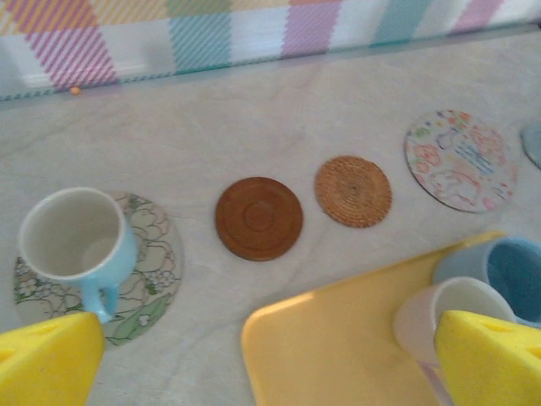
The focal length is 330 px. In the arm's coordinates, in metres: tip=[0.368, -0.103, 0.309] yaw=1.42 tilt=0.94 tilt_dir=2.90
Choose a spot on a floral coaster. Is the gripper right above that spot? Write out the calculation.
Floral coaster: at (156, 271)
Going straight down, the gripper lands at: (232, 364)
Error right in the picture ≈ -0.089 m
Error up in the picture ≈ 0.096 m
Picture right, in the arm's axes = (cos(yaw), sin(yaw)) = (cos(1.42), sin(1.42)) = (0.150, 0.989)
Picture up, in the arm's axes = (-sin(yaw), cos(yaw)) = (-0.989, 0.150)
Move = error right · picture right + error up · picture up = -0.089 · (0.150, 0.989) + 0.096 · (-0.989, 0.150) = (-0.108, -0.074) m
Target = tip + move = (0.368, -0.103) + (-0.108, -0.074) = (0.260, -0.177) m
Distance to move = √((-0.108)² + (-0.074)²) = 0.131 m
Lined up (within 0.02 m)? 0.131 ≥ 0.02, so no
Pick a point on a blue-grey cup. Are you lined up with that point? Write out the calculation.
Blue-grey cup: at (511, 271)
Going straight down, the gripper lands at: (232, 364)
Error right in the picture ≈ 0.325 m
Error up in the picture ≈ 0.098 m
Picture right, in the arm's axes = (cos(yaw), sin(yaw)) = (cos(1.42), sin(1.42)) = (0.150, 0.989)
Picture up, in the arm's axes = (-sin(yaw), cos(yaw)) = (-0.989, 0.150)
Move = error right · picture right + error up · picture up = 0.325 · (0.150, 0.989) + 0.098 · (-0.989, 0.150) = (-0.048, 0.336) m
Target = tip + move = (0.368, -0.103) + (-0.048, 0.336) = (0.320, 0.233) m
Distance to move = √((-0.048)² + 0.336²) = 0.339 m
Lined up (within 0.02 m)? 0.339 ≥ 0.02, so no
